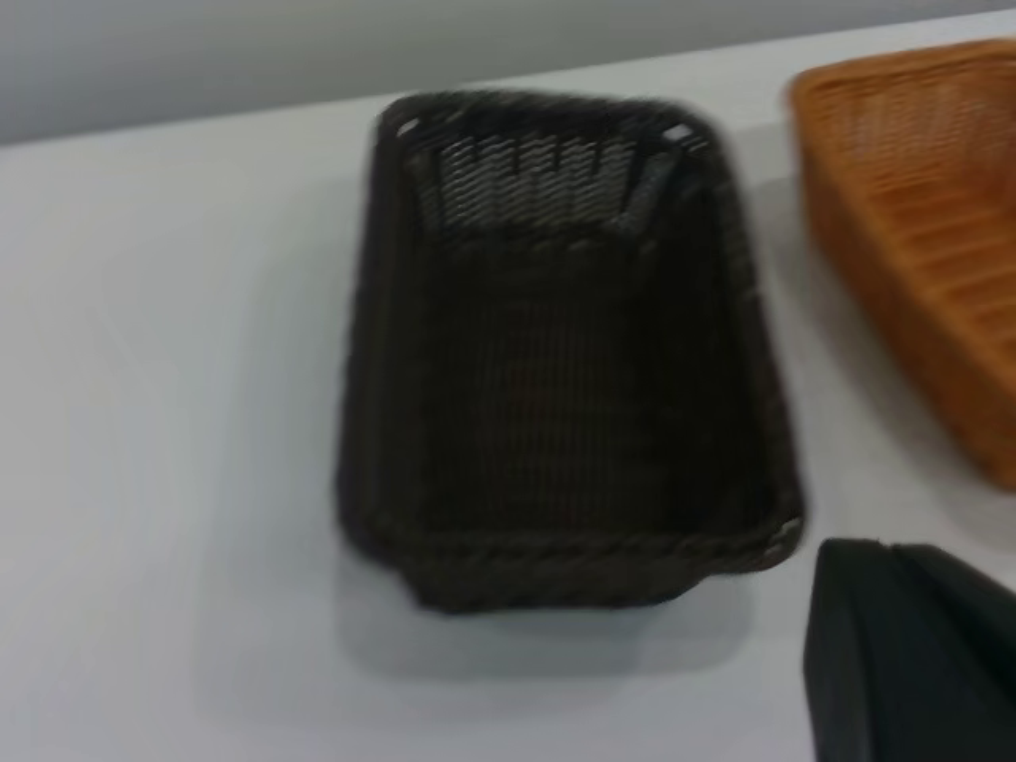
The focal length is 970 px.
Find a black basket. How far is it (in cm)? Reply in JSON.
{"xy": [556, 381], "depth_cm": 56.2}
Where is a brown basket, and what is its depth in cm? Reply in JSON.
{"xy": [937, 207], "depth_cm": 67.8}
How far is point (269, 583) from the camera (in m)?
0.492
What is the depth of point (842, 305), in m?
0.627
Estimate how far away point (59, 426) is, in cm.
54.3
